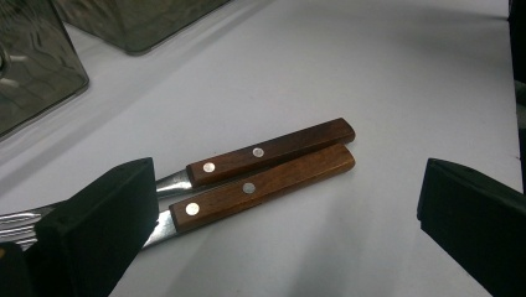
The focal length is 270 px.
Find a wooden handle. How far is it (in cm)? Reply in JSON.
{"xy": [246, 193], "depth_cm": 13.0}
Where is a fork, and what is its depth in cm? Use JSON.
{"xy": [209, 172], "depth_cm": 13.3}
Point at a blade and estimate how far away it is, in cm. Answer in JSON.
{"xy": [165, 232], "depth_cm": 11.9}
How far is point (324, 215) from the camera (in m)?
0.138
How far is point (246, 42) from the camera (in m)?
0.226
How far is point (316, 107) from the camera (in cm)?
18.8
